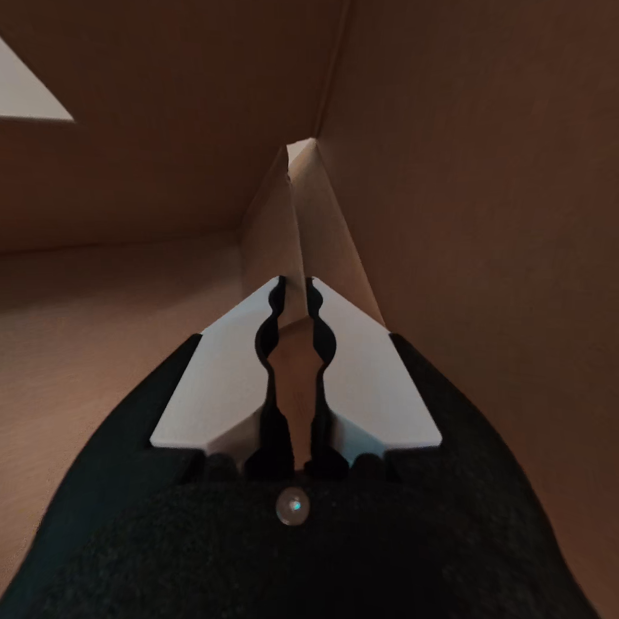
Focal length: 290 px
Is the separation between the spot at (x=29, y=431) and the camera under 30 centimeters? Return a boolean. true
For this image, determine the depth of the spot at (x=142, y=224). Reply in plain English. It's roughly 16.8 centimeters from the lens.
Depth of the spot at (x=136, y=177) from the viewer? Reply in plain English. Looks like 12.8 centimeters.
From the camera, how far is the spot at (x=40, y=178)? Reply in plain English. Approximately 11.1 centimeters.
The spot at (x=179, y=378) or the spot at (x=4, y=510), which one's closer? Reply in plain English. The spot at (x=179, y=378).
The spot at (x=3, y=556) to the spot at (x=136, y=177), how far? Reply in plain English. ~19.5 centimeters
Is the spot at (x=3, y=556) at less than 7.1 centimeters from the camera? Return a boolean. false
